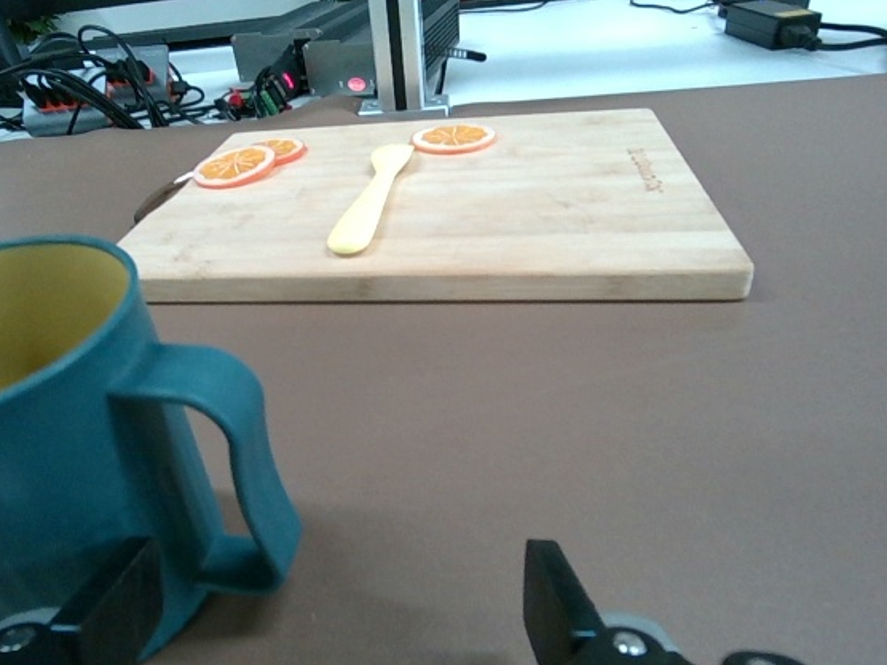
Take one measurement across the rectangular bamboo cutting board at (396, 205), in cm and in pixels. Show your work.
Physical size ≈ 32.4 cm
Endpoints: (160, 207), (713, 204)
Apparent size = sqrt((713 - 160)^2 + (207 - 204)^2) = 553 px
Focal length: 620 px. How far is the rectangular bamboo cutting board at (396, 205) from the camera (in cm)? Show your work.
Distance = focal length * physical size / apparent size = 620 * 32.4 / 553 = 36.3 cm
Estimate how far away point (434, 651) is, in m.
0.162
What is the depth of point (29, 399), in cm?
10.9
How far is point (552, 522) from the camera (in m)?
0.191
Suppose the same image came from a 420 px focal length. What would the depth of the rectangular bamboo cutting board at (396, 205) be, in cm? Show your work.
Distance = focal length * physical size / apparent size = 420 * 32.4 / 553 = 24.6 cm
